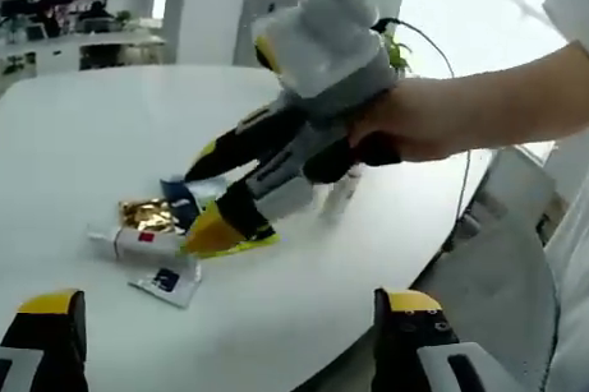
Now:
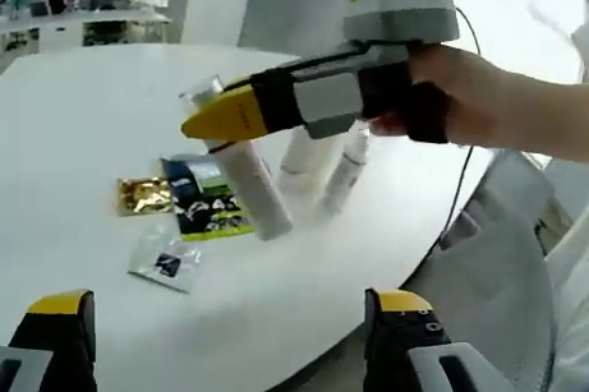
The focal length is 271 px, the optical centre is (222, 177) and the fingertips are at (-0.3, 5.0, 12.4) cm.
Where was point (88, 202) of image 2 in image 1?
[89, 224]
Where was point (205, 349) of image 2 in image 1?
[206, 361]
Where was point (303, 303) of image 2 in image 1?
[306, 314]
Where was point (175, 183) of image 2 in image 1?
[175, 204]
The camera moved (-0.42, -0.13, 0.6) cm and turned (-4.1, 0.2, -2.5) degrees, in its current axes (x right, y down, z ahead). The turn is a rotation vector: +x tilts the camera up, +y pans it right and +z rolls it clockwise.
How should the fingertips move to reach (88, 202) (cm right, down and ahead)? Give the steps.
Same point in image 1: (89, 224)
Lens distortion: too large to triangulate
Estimated depth ≈ 29.2 cm
Right of the camera ≈ -15.8 cm
Down from the camera ≈ 2.9 cm
From the fingertips = (right, down, depth) − fingertips = (-15.8, 2.9, 29.2) − (-0.3, 5.0, 12.4) = (-15.5, -2.1, 16.8) cm
Between the fingers? no
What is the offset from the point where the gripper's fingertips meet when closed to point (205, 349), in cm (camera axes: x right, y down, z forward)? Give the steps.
Same point in image 1: (206, 361)
Lens distortion: too large to triangulate
Estimated depth ≈ 18.9 cm
Right of the camera ≈ -1.4 cm
Down from the camera ≈ 14.0 cm
From the fingertips = (right, down, depth) − fingertips = (-1.4, 14.0, 18.9) − (-0.3, 5.0, 12.4) = (-1.1, 9.0, 6.5) cm
Between the fingers? no
